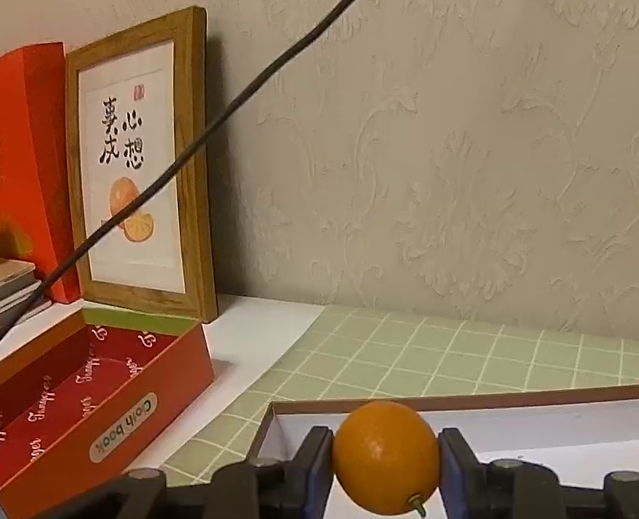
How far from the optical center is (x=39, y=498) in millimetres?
296

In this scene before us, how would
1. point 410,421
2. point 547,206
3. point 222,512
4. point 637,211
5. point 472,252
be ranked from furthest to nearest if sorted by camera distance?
1. point 472,252
2. point 547,206
3. point 637,211
4. point 410,421
5. point 222,512

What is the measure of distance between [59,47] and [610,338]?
0.77m

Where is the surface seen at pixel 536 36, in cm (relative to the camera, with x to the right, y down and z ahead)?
(18.2, -20.0, 42.1)

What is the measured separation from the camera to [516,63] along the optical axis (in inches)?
17.28

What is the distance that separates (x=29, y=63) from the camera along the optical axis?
63.2cm

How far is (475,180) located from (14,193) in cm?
63.4

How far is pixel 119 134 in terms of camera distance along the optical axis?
62.9cm

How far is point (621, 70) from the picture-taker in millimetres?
393

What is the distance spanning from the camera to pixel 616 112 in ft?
1.34

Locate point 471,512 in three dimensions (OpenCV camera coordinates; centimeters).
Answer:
(3.0, 5.1, 9.7)

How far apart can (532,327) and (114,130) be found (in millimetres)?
536

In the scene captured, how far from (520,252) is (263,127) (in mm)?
306

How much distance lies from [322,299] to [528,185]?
272mm

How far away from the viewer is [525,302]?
0.51m

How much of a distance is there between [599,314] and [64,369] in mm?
540

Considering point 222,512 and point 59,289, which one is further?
point 59,289

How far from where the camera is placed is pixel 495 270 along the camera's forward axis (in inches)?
20.26

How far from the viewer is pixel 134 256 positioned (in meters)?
0.65

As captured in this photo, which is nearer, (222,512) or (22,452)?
(222,512)

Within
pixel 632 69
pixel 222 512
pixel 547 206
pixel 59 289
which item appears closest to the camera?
pixel 222 512

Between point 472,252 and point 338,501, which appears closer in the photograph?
point 338,501

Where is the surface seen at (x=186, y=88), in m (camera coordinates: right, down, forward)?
(-0.144, -0.184, 0.552)
